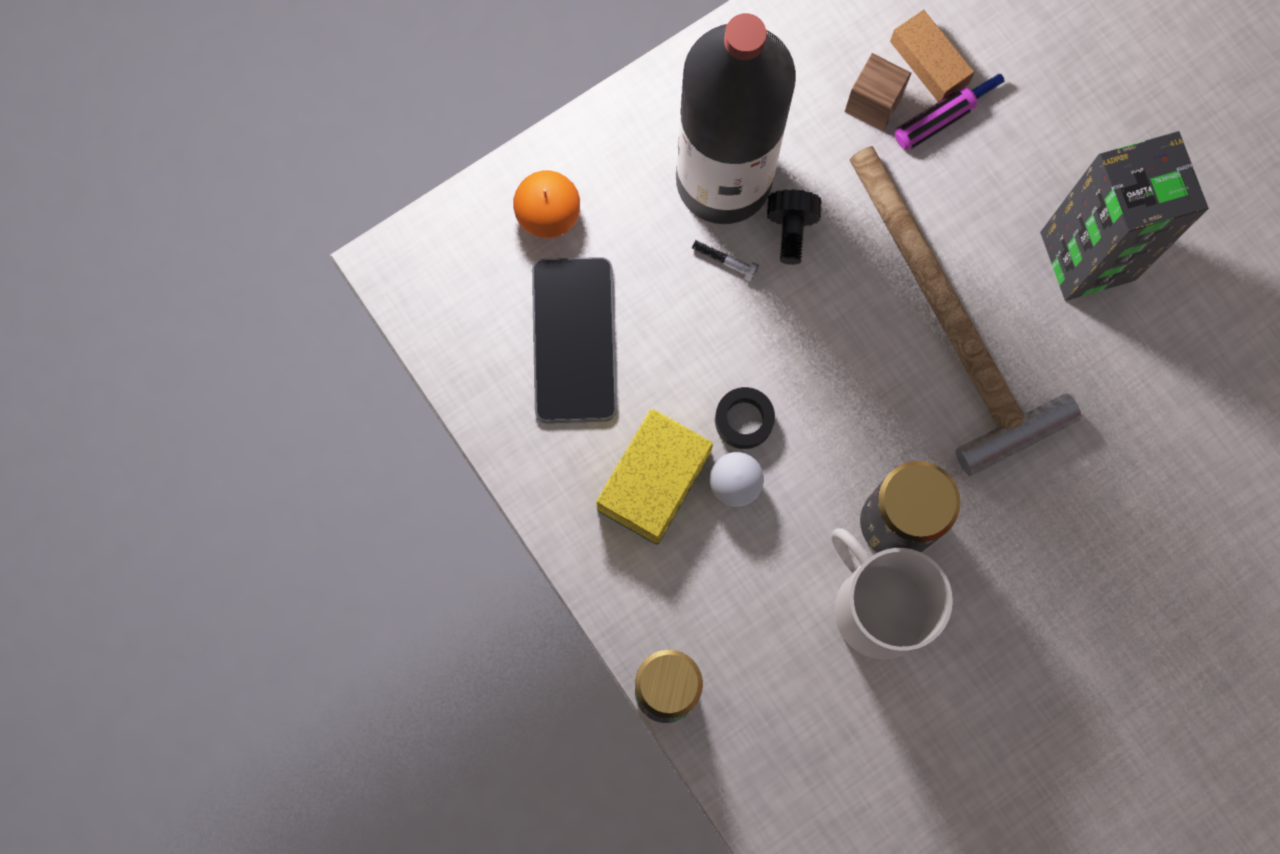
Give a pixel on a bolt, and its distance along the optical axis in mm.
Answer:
(793,219), 1507 mm

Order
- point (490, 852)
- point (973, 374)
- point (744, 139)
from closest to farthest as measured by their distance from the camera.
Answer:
point (744, 139), point (973, 374), point (490, 852)

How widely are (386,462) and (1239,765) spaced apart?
132.3cm

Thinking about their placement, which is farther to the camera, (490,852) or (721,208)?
(490,852)

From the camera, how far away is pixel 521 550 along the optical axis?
2394mm

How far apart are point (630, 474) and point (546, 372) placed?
0.126 metres

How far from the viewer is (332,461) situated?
2418 mm

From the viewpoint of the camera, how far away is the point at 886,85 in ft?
4.950

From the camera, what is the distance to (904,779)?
4.737 feet

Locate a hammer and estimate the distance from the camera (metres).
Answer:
(962, 333), 1.495 metres

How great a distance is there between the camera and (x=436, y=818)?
232.0 cm

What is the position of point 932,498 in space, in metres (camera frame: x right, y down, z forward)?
(0.234, 0.057, 1.368)

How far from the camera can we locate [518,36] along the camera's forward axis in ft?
8.357

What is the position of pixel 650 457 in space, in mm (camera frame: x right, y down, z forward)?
(9, 26, 1457)

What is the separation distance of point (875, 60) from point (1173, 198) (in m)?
0.310

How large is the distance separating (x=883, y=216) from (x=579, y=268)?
0.904 ft

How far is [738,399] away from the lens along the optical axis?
1.490 meters

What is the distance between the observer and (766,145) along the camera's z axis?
1369 millimetres
